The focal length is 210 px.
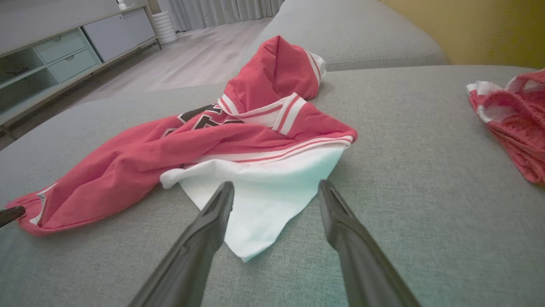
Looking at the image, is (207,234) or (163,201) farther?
(163,201)

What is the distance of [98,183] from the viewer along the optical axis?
184 millimetres

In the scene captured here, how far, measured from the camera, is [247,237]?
6.18 inches

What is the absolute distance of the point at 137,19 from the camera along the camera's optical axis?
2.245 m

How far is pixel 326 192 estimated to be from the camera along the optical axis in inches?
3.80

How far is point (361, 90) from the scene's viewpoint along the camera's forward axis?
0.286 m

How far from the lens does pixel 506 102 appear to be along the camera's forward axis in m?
0.185

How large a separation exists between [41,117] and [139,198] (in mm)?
2263

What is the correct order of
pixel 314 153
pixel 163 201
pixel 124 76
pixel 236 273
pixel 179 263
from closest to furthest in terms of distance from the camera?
1. pixel 179 263
2. pixel 236 273
3. pixel 314 153
4. pixel 163 201
5. pixel 124 76

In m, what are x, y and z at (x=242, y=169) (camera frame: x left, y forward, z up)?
(0.026, 0.180, 0.001)

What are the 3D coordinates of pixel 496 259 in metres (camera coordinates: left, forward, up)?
(-0.141, 0.125, -0.056)

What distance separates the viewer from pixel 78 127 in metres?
0.367

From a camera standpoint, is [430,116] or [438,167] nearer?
[438,167]

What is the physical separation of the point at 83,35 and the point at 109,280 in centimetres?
249.7

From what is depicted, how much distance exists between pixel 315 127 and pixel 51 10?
2.908 metres

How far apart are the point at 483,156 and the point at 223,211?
0.737 ft

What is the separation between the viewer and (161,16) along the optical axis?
263.5 cm

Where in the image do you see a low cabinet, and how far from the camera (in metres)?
(64, 56), 1.594 metres
